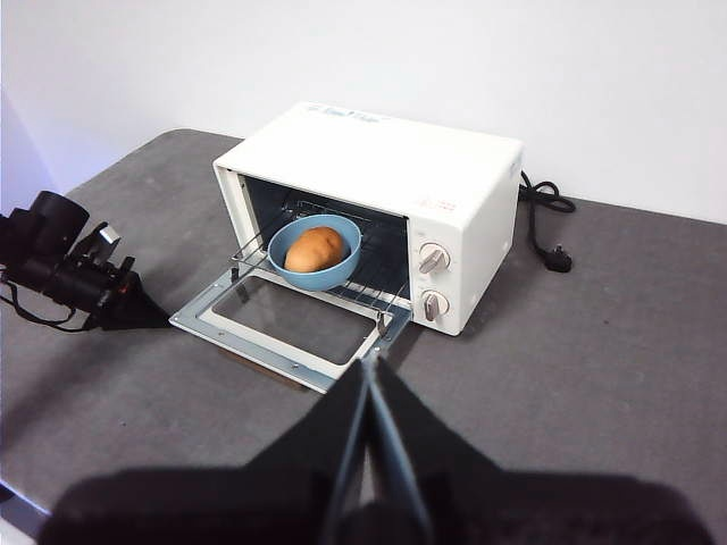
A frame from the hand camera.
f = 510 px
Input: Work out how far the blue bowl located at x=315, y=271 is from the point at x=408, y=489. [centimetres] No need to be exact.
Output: 57 centimetres
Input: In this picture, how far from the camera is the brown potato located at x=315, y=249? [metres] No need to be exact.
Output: 0.65 metres
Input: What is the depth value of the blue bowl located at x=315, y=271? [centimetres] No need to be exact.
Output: 65 centimetres
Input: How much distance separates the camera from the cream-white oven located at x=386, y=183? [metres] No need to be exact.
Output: 0.61 metres
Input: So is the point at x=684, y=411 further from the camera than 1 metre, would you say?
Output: no
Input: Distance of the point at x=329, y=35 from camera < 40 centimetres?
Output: no
